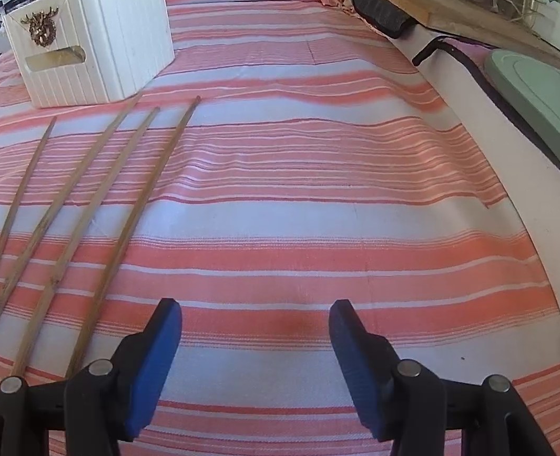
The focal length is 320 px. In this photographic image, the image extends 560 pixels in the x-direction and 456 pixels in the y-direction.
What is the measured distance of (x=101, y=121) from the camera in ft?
0.781

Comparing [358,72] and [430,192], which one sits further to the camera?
[358,72]

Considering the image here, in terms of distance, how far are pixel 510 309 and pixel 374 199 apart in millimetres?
97

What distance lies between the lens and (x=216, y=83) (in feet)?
0.894

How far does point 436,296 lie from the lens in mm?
137

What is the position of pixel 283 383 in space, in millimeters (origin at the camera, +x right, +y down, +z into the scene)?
(2, 60, 115)

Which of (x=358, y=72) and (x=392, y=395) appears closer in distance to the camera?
(x=392, y=395)

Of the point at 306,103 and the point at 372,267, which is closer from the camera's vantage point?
the point at 372,267

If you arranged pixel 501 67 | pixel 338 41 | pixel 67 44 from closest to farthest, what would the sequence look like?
1. pixel 501 67
2. pixel 67 44
3. pixel 338 41

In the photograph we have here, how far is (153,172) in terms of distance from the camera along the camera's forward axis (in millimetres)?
193

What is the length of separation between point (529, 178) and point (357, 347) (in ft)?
0.474

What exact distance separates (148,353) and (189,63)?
318mm

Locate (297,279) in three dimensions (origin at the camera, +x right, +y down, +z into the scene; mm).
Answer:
(8, 23, 146)

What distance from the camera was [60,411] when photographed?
5.8 centimetres

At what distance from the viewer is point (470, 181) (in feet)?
0.582

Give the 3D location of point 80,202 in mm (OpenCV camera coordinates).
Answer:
(-126, -15, 177)

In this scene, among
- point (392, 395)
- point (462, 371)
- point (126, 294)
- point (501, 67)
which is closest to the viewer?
point (392, 395)

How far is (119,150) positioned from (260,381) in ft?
0.611

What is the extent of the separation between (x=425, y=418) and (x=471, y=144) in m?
0.208

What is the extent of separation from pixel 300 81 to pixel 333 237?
6.89 inches

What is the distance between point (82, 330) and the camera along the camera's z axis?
123 mm

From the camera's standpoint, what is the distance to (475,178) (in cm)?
18.0

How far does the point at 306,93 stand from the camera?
255 mm
